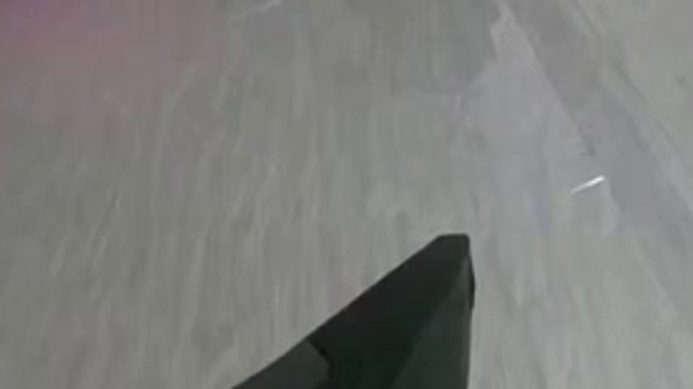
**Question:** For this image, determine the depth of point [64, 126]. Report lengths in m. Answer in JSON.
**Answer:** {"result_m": 0.37}

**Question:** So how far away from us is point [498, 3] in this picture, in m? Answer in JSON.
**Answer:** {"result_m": 0.30}

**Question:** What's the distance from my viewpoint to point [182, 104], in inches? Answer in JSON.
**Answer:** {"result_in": 14}

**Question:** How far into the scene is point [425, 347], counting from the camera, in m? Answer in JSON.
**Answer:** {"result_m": 0.08}

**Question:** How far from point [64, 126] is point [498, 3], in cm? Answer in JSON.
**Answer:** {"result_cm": 19}

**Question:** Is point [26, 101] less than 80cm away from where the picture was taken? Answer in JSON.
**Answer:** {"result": true}

